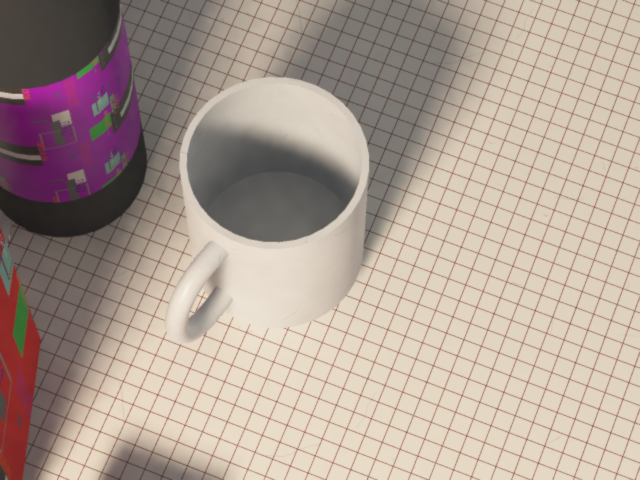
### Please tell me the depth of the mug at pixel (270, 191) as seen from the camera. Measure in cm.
93.3 cm

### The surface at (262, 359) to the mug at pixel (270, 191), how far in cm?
8.2 cm

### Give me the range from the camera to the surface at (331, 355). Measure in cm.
90.6 cm

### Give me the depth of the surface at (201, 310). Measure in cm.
88.5 cm

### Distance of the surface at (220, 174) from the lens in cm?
91.5 cm

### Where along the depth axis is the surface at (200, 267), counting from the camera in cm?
83.4 cm

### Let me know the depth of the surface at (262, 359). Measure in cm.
90.5 cm

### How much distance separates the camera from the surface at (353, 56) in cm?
96.6 cm

